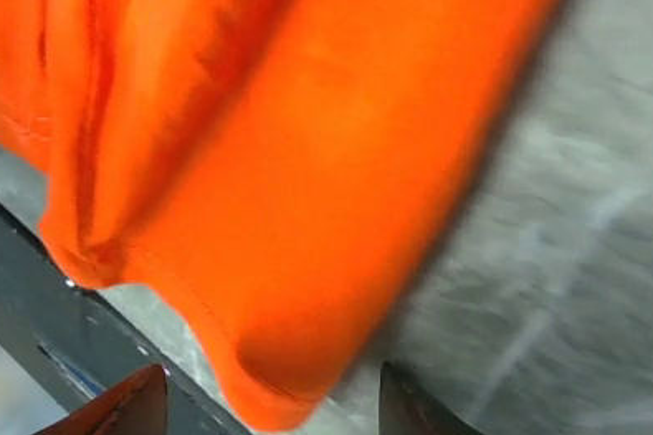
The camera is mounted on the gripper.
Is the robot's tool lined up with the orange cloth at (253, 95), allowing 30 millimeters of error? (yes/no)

no

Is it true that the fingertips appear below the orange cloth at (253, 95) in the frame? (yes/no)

yes

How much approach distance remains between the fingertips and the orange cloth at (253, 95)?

22 millimeters

